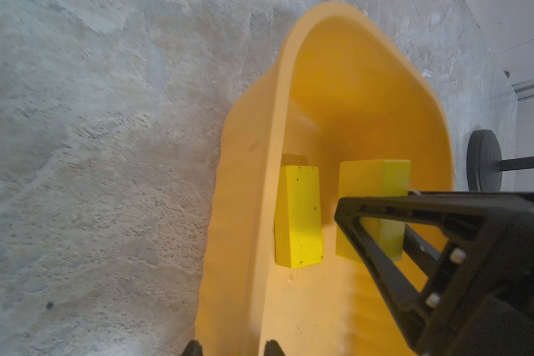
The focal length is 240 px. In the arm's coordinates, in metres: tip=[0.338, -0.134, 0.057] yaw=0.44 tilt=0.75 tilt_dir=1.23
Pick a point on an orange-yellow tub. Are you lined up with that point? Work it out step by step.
Orange-yellow tub: at (342, 101)
Going straight down, the gripper lands at: (234, 348)
Error right in the image ≈ 0.099 m
Error up in the image ≈ 0.121 m
Image right, in the arm's axes = (cos(yaw), sin(yaw)) = (cos(0.44), sin(0.44)) = (0.905, 0.426)
Image up, in the arm's axes = (-sin(yaw), cos(yaw)) = (-0.426, 0.905)
Move = error right × image right + error up × image up = 0.099 × (0.905, 0.426) + 0.121 × (-0.426, 0.905) = (0.038, 0.152) m
Goal = tip + move = (0.338, -0.134) + (0.038, 0.152) = (0.376, 0.018) m
Length of the move = √(0.038² + 0.152²) = 0.157 m
Lined up (within 0.02 m)? 0.157 ≥ 0.02, so no
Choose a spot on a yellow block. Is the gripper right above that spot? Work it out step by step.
Yellow block: at (298, 211)
Going straight down, the gripper lands at: (234, 348)
Error right in the image ≈ 0.063 m
Error up in the image ≈ 0.051 m
Image right, in the arm's axes = (cos(yaw), sin(yaw)) = (cos(0.44), sin(0.44)) = (0.905, 0.426)
Image up, in the arm's axes = (-sin(yaw), cos(yaw)) = (-0.426, 0.905)
Move = error right × image right + error up × image up = 0.063 × (0.905, 0.426) + 0.051 × (-0.426, 0.905) = (0.035, 0.073) m
Goal = tip + move = (0.338, -0.134) + (0.035, 0.073) = (0.373, -0.061) m
Length of the move = √(0.035² + 0.073²) = 0.081 m
Lined up (within 0.02 m)? 0.081 ≥ 0.02, so no
